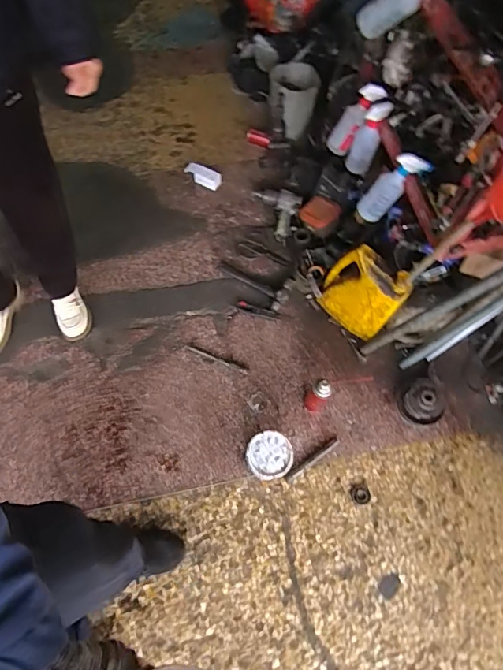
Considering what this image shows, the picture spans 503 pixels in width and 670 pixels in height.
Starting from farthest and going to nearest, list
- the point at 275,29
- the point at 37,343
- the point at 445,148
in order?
the point at 275,29
the point at 37,343
the point at 445,148

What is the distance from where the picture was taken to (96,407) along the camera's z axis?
1.302 metres

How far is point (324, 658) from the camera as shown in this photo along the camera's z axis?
1076mm

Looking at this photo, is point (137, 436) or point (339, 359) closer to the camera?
point (137, 436)

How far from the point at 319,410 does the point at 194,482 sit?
1.367 ft

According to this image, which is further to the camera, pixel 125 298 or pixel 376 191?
pixel 125 298

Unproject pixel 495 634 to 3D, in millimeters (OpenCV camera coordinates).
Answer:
(615, 754, 1116)

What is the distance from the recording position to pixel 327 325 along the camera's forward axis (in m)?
1.466

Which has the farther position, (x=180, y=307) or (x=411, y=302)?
(x=180, y=307)

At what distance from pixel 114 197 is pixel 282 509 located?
1202 mm

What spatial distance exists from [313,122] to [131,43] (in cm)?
100.6

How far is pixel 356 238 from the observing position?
1529mm

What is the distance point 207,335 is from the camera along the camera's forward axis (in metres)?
1.412

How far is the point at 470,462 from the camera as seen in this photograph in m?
1.294

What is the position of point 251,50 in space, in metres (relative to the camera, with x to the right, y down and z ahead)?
(-0.002, -1.248, 1.937)

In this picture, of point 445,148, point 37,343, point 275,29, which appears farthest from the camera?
point 275,29

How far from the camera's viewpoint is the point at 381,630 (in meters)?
1.104

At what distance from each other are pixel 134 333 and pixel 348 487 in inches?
31.14

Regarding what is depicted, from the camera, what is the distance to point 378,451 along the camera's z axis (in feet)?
4.235

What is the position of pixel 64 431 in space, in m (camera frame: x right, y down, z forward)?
(-0.537, 0.277, 1.270)

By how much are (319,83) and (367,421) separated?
1.312 metres

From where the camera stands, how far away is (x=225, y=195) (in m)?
1.685

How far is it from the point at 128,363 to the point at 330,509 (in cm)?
72.6
